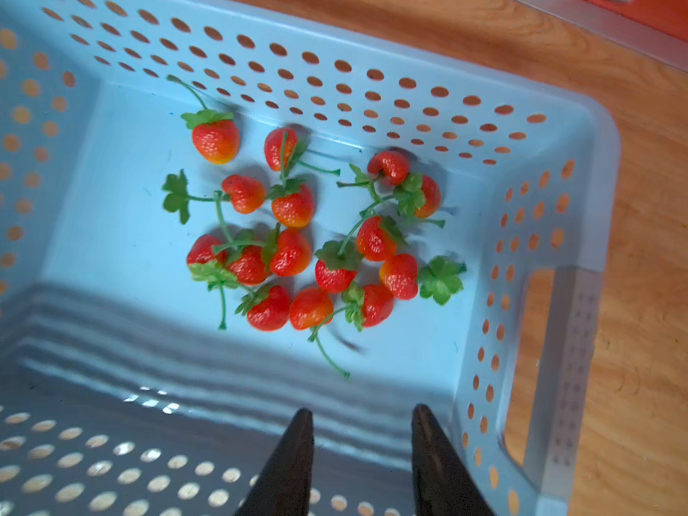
1. Am I to the right of the light-blue perforated basket at (110, 413), meaning I should slide left? Write 1 for yes and 0 for no.
1
2. Report the distance the small red green-capped strawberry at (245, 190) lies ahead of the fingertips along the gripper's heading.
120mm
3. What is the lateral distance, with direction, from the gripper tips to the small red green-capped strawberry at (245, 190)?
74mm to the left
4. whats the distance gripper tips -> the carried berry at (390, 162)
140mm
5. How far does the hand have to reach forward to get level with the light-blue perforated basket at (110, 413)?
59mm
